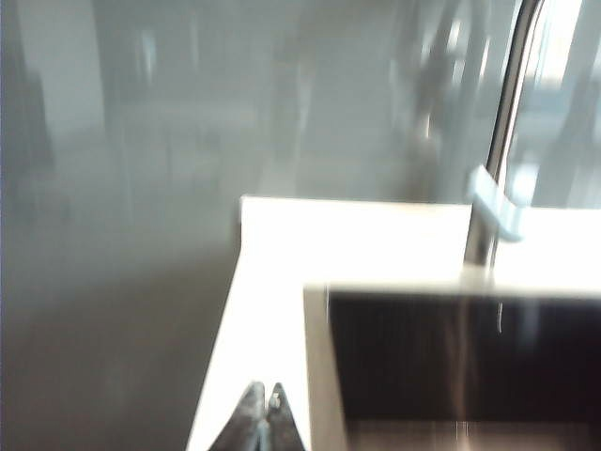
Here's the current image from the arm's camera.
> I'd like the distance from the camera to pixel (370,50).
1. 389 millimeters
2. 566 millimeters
2
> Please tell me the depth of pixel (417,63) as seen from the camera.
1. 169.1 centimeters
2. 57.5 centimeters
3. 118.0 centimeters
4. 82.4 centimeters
2
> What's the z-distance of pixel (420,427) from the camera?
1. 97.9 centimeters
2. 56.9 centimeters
2
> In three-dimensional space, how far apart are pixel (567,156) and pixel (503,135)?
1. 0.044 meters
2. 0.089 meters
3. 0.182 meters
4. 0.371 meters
3
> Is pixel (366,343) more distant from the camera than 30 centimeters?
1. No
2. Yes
2
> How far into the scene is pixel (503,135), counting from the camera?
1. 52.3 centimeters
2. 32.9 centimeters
1
